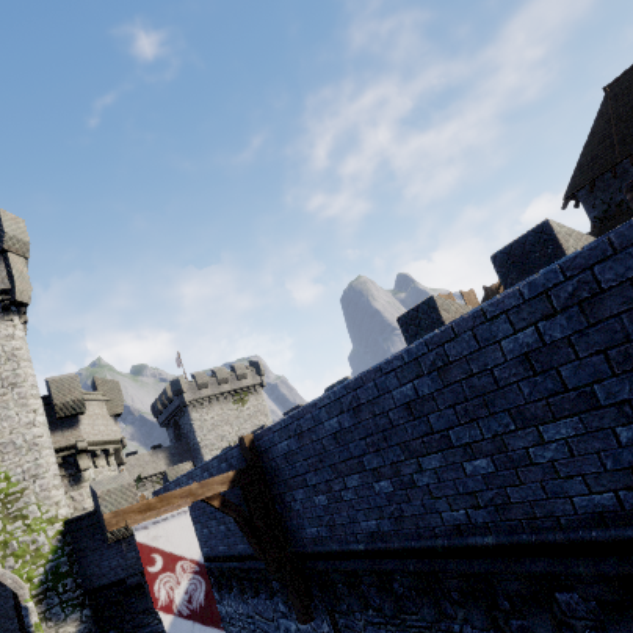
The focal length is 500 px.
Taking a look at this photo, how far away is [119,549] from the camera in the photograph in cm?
1644

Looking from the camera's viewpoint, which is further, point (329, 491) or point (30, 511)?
point (30, 511)

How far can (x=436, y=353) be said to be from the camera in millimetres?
6333

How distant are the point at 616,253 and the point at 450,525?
3.85 metres

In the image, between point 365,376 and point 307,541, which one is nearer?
point 365,376

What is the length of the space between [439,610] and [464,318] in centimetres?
471

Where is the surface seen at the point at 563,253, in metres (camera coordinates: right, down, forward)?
(4.28, -1.05, 9.40)

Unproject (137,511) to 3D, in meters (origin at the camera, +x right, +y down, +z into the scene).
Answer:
(-3.44, 3.75, 9.00)

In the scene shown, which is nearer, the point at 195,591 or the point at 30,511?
the point at 195,591

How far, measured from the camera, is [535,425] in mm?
5392

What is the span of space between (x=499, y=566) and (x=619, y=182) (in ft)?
102

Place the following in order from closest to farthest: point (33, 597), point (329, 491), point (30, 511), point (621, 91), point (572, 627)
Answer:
point (572, 627) < point (329, 491) < point (33, 597) < point (30, 511) < point (621, 91)

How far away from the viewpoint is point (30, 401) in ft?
59.6

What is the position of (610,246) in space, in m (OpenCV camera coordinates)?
(2.50, -0.57, 4.66)

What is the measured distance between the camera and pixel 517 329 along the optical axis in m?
5.43

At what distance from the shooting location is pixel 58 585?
16004 millimetres

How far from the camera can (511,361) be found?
5528mm

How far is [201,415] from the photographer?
179 ft

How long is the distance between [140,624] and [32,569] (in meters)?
4.23

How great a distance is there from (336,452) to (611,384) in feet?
15.0

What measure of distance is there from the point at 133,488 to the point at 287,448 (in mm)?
10146

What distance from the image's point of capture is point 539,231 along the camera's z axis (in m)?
9.69

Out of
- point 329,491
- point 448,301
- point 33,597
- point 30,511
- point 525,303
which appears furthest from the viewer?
point 30,511
